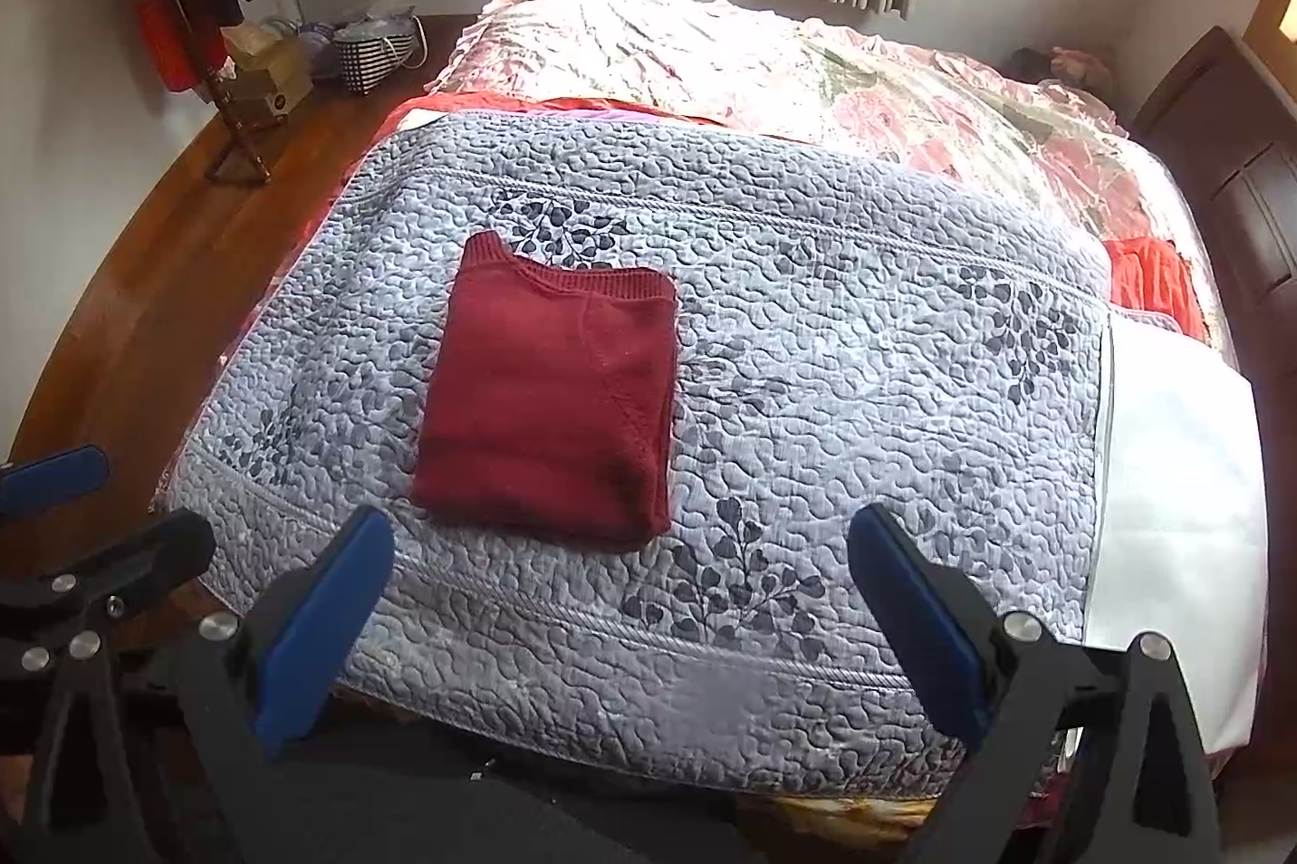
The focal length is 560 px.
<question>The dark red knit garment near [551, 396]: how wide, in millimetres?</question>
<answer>231 millimetres</answer>
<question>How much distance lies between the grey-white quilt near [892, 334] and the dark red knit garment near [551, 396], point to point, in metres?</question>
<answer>0.375 metres</answer>
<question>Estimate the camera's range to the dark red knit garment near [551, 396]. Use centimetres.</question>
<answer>50.7 centimetres</answer>
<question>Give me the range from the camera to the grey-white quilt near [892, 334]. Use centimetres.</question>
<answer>56.7 centimetres</answer>
